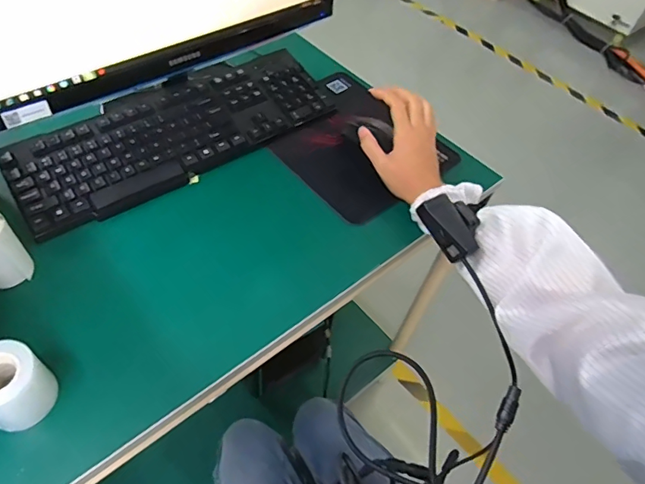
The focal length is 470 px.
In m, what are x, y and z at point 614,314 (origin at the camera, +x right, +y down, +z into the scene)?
(0.223, 0.055, 0.380)

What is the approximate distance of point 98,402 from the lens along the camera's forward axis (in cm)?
47.8

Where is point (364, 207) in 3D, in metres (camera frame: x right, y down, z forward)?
(0.050, -0.043, 0.586)

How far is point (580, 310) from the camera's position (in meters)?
0.404

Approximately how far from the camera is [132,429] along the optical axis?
0.487 meters

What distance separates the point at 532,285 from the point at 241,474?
0.470 meters

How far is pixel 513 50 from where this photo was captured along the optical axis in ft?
7.352

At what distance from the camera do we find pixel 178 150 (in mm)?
599

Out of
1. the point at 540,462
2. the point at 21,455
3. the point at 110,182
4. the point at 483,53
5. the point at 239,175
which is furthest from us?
the point at 483,53

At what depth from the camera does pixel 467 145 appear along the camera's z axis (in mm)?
2135

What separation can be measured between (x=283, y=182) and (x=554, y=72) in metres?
1.980

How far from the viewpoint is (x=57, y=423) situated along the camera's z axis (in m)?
0.449

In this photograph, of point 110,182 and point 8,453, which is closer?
point 8,453

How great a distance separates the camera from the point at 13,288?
1.596 feet

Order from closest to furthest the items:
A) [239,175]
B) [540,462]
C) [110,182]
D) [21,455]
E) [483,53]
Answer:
[21,455], [110,182], [239,175], [540,462], [483,53]

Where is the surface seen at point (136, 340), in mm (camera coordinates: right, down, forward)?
(-213, 112, 523)

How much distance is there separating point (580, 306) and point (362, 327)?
0.705 metres

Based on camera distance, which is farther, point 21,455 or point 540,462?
point 540,462

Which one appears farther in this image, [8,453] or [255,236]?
[255,236]

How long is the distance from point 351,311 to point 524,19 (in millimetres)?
1790

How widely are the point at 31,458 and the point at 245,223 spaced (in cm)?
34.3

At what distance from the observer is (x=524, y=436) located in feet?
3.435

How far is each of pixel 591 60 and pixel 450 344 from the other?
1.640 metres
